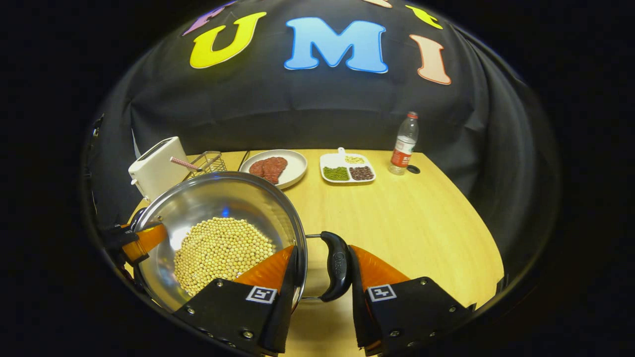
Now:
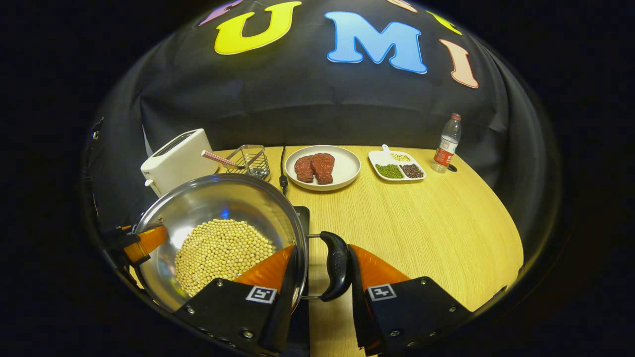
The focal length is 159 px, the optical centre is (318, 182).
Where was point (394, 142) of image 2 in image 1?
[352, 145]
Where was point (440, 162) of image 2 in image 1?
[396, 164]
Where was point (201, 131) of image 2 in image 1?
[176, 138]
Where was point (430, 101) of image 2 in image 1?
[392, 102]
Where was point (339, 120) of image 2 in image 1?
[295, 125]
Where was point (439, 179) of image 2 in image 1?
[394, 181]
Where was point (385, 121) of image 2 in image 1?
[341, 124]
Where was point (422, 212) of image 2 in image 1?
[360, 214]
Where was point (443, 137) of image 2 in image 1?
[398, 137]
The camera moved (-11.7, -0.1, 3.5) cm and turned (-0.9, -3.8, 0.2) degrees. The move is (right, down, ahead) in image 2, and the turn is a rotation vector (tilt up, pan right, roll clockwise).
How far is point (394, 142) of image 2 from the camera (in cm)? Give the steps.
Same point in image 1: (352, 145)
Lens distortion: too large to triangulate
Estimated depth ≈ 54.1 cm
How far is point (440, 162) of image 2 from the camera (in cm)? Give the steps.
Same point in image 1: (396, 164)
Lens distortion: too large to triangulate
Estimated depth ≈ 40.1 cm
